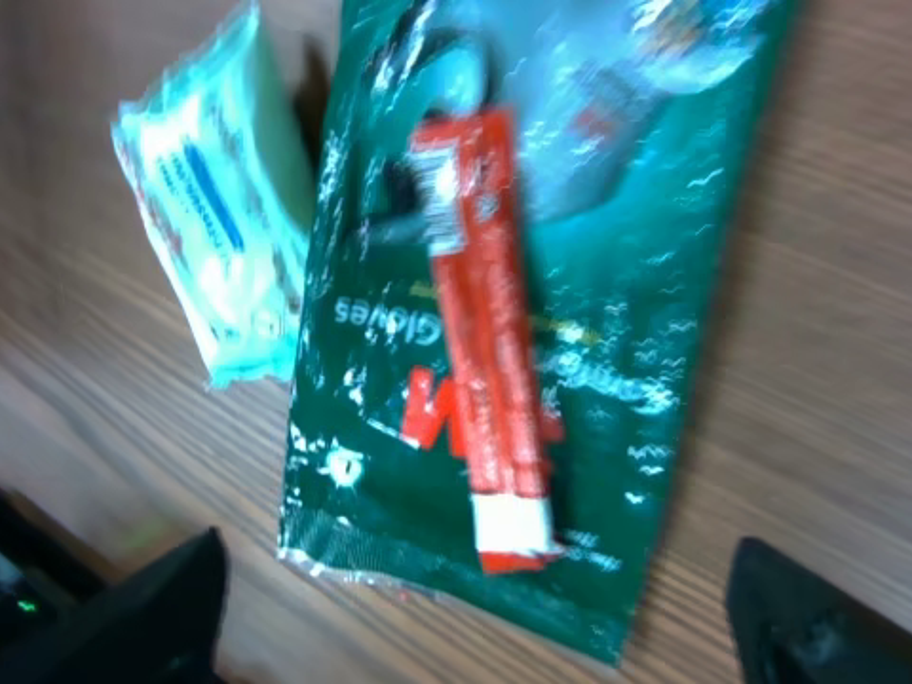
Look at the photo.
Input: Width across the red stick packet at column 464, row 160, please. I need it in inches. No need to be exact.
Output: 1
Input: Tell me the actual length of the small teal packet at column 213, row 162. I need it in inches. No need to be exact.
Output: 5
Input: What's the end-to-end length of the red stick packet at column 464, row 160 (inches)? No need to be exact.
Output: 6
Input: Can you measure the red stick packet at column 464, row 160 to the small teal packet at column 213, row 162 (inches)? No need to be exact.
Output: 4
